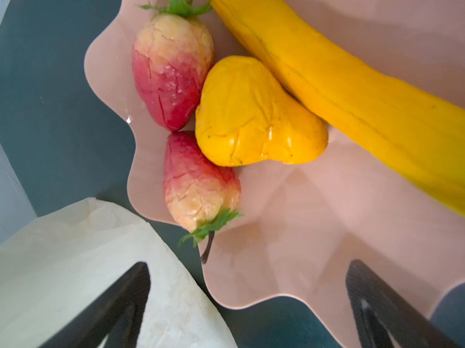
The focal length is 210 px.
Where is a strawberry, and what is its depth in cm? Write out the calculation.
Location: (203, 191)
Edges: (164, 197), (240, 197)
Apparent span = 240 - 164 = 76 px
Real span ≈ 5.1 cm
Distance from the camera = focal length * real span / apparent span = 210 * 5.1 / 76 = 14.1 cm
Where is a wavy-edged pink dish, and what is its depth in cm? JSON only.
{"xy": [446, 27], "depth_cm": 9.4}
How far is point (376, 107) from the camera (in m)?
0.092
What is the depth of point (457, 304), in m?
0.143
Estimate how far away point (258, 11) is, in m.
0.111
